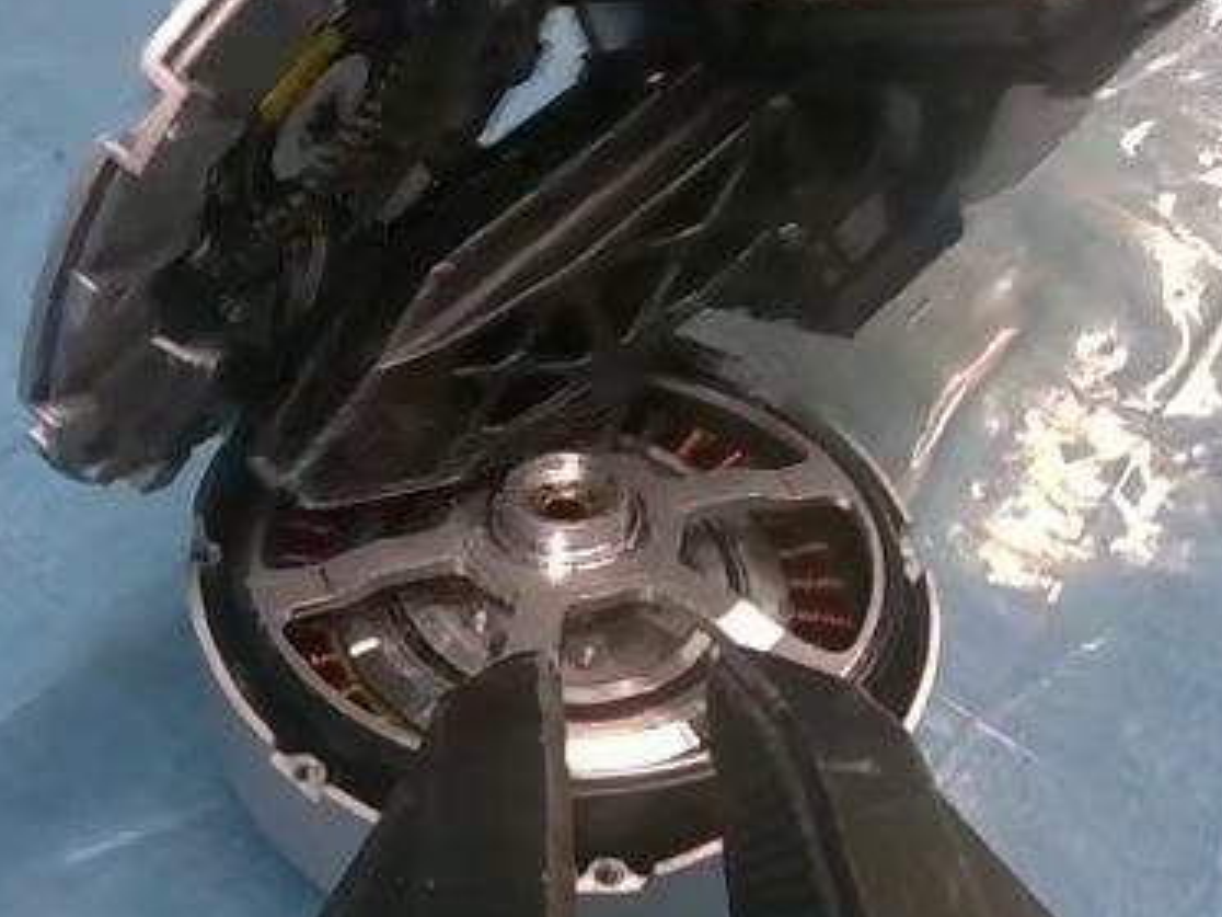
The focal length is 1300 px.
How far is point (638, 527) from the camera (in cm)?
14.6
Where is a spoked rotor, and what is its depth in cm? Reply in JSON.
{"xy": [566, 583], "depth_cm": 14.1}
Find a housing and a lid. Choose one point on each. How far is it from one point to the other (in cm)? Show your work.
Housing: pixel (297, 813), depth ≈ 13.8 cm
Lid: pixel (257, 139), depth ≈ 11.2 cm
Difference across the image ≈ 6.3 cm
Depth difference = 13.8 − 11.2 = 2.6 cm
Straight-line distance = √(difference across the image² + depth difference²) = √(6.3² + 2.6²) = 6.8 cm
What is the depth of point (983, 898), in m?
0.069
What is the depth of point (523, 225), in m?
0.136
